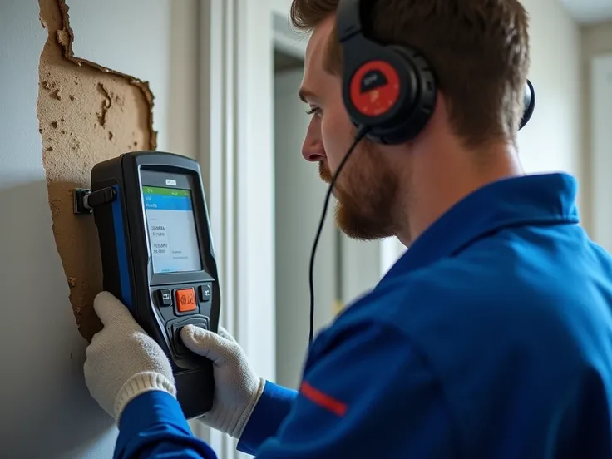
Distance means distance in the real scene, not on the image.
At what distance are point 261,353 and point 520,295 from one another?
71 centimetres

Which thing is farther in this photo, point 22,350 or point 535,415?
point 22,350

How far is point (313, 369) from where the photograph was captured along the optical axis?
551 mm

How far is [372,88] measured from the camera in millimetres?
621

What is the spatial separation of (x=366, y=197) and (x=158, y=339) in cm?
31

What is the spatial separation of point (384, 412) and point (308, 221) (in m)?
1.32

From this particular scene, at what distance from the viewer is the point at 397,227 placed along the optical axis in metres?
0.70

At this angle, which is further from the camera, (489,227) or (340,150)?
(340,150)

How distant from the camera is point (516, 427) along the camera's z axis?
467 millimetres

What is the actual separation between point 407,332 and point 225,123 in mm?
642

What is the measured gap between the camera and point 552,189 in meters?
0.59

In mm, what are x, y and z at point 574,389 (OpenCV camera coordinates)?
(207, 123, 480)

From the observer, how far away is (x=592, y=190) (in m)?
2.96

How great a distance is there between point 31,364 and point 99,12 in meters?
0.47

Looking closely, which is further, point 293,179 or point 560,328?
point 293,179

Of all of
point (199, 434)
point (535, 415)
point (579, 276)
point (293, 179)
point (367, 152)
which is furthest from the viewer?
point (293, 179)

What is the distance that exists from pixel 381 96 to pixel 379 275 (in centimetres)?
102

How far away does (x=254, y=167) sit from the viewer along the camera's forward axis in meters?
1.12

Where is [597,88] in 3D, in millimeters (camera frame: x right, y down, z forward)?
(1372, -663, 2928)

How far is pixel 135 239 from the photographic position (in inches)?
29.9

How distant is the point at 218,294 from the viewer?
34.4 inches

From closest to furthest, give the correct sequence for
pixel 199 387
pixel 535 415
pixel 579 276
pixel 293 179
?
pixel 535 415
pixel 579 276
pixel 199 387
pixel 293 179

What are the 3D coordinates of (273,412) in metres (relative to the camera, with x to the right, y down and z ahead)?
(-0.05, 0.26, 0.88)
